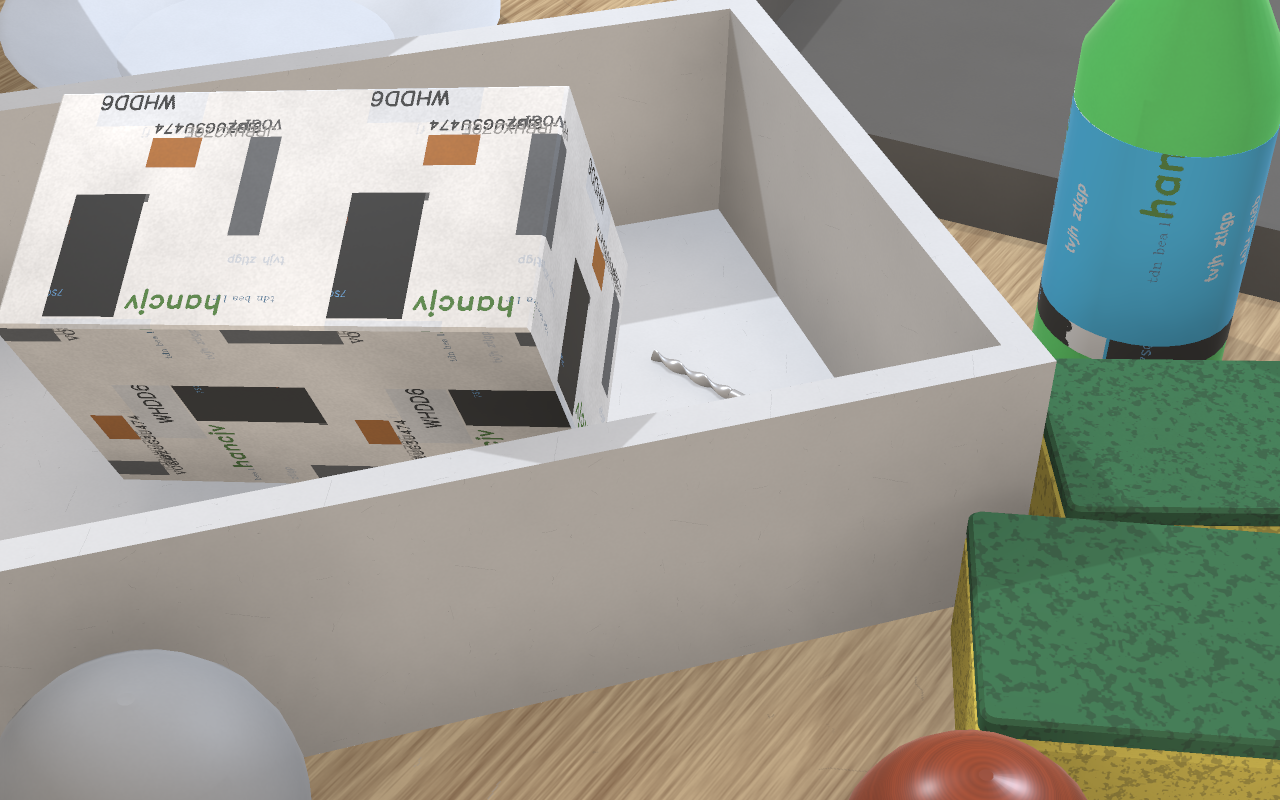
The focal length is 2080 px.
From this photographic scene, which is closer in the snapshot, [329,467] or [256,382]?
[256,382]

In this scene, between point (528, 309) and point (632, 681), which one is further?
point (632, 681)

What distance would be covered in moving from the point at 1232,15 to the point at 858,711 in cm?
20.4

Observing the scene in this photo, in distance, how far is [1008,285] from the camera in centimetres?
65.0

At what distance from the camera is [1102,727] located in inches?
17.64

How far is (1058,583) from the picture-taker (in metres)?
0.48

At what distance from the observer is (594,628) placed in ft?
1.62

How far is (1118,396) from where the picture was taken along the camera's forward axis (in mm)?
549

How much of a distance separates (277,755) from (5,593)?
0.220 ft

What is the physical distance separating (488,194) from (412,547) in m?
0.08

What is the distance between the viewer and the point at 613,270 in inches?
21.17

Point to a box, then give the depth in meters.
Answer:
[317, 277], 0.472 meters

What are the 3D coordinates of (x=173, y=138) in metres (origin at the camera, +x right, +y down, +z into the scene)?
(-0.112, -0.063, 0.500)

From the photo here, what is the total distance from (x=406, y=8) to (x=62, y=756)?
0.43m

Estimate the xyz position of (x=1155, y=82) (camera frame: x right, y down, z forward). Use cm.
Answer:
(13.4, -8.3, 54.2)

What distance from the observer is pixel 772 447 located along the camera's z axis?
47.9cm

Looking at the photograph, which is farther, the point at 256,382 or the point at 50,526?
the point at 50,526

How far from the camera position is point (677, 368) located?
60.3 cm
